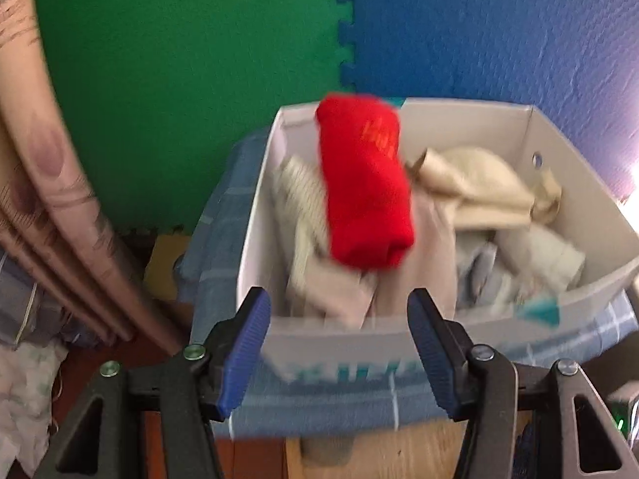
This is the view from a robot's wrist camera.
the red garment @ (368, 190) camera depth: 17.2 centimeters
the blue checked cloth @ (275, 409) camera range: 19.2 centimeters
width of the red garment @ (368, 190): 5.0 centimeters
dist the red garment @ (368, 190) to the blue checked cloth @ (275, 409): 17.7 centimeters
